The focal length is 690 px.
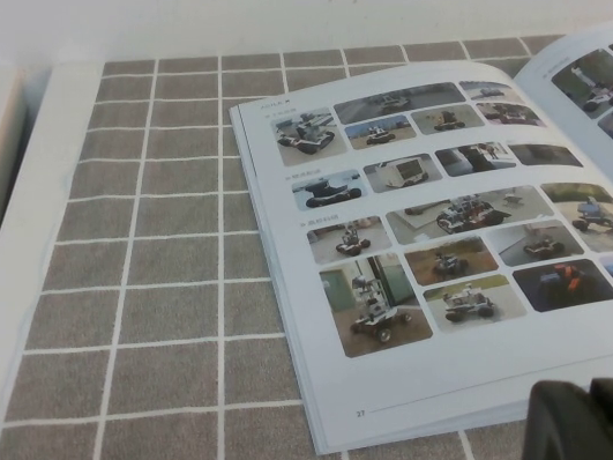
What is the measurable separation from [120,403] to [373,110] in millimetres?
261

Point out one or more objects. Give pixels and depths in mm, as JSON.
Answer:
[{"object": "book", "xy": [449, 236], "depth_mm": 361}, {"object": "white ledge", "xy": [10, 258], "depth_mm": 371}]

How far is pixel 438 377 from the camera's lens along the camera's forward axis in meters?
0.298

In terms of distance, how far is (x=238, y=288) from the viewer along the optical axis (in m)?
0.352

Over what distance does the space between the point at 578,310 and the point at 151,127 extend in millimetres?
295

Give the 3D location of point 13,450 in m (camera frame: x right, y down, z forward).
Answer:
(-0.118, 0.089, 0.280)

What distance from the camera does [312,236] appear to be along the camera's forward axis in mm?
374

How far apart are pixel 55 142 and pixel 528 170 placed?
0.974ft

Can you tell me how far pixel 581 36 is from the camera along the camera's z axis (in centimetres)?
51.6

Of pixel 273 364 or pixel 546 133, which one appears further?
pixel 546 133

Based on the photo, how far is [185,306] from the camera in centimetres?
34.2

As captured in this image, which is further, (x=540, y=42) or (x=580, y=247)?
(x=540, y=42)

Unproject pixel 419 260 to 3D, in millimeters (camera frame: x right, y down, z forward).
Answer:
(57, 15, 350)

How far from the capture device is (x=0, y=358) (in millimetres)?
317

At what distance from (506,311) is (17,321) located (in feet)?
0.757

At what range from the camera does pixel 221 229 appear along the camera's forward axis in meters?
0.388

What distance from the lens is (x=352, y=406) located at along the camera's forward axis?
0.292 metres

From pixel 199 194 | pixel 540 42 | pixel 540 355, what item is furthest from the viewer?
pixel 540 42
